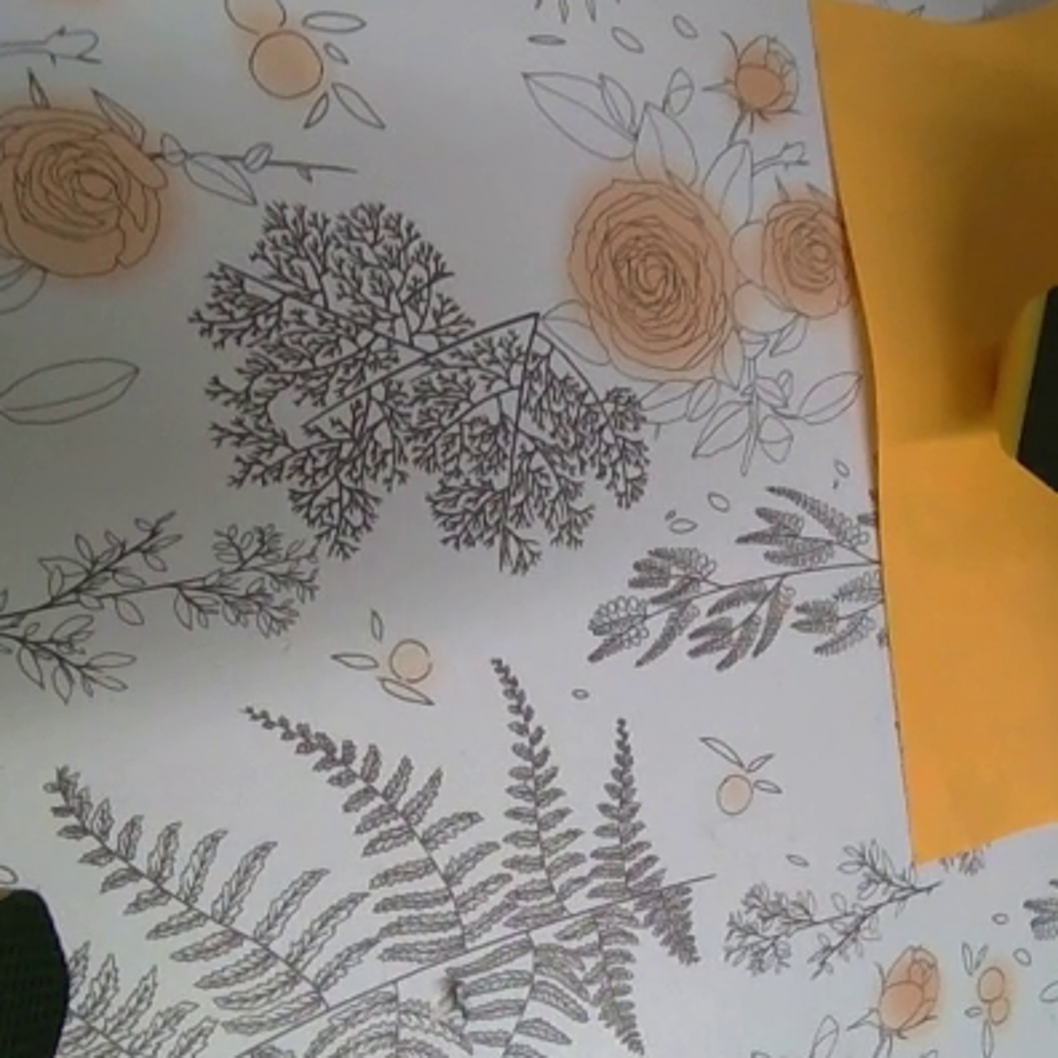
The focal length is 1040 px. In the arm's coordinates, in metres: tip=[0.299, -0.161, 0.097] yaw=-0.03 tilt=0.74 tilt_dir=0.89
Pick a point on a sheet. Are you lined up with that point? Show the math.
Sheet: at (1016, 524)
Going straight down, the gripper lands at: (309, 824)
Offset right in the image ≈ 0.172 m
Offset up in the image ≈ 0.057 m
Image right, in the arm's axes = (cos(yaw), sin(yaw)) = (cos(-0.03), sin(-0.03)) = (1.000, -0.030)
Image up, in the arm's axes = (-sin(yaw), cos(yaw)) = (0.030, 1.000)
Move = offset right · image right + offset up · image up = 0.172 · (1.000, -0.030) + 0.057 · (0.030, 1.000) = (0.174, 0.052) m
New position = tip + move = (0.299, -0.161) + (0.174, 0.052) = (0.473, -0.109) m
Distance to move = √(0.174² + 0.052²) = 0.182 m
Lined up (within 0.02 m)? 0.182 ≥ 0.02, so no
